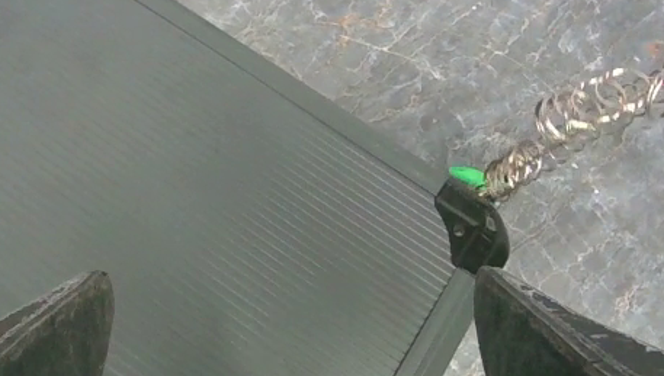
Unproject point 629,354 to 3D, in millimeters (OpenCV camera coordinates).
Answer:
(44, 25, 94)

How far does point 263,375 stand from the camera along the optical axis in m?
0.276

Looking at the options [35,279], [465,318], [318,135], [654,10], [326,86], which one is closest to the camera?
[35,279]

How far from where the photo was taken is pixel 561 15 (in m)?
0.530

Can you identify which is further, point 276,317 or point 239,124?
point 239,124

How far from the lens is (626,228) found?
1.508 feet

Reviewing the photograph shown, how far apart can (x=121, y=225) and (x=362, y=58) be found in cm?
25.2

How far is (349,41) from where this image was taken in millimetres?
484

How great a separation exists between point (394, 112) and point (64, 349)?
37.4 centimetres

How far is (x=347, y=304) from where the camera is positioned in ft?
0.977

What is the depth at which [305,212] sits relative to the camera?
315mm

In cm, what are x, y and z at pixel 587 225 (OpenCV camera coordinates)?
(18.1, 2.7, 45.6)

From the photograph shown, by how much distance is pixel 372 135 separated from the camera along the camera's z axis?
1.133ft

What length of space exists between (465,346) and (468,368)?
1.4 cm

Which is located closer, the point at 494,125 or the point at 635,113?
the point at 635,113

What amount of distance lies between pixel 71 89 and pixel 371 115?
0.217 metres

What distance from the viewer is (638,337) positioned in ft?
1.406
